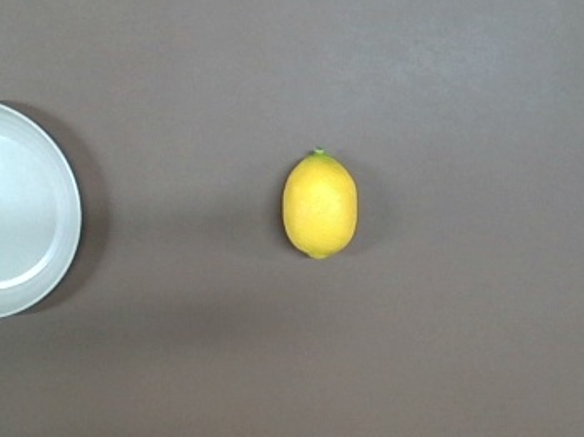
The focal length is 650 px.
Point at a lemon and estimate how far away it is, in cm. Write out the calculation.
Location: (321, 189)
Endpoints: (319, 149), (319, 257)
Span in the image = 257 - 149 = 108 px
Actual span ≈ 9.2 cm
Distance = focal length × actual span / span in the image = 650 × 9.2 / 108 = 55.4 cm
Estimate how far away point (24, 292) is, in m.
0.581
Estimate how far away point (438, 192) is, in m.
0.579
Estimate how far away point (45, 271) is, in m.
0.581
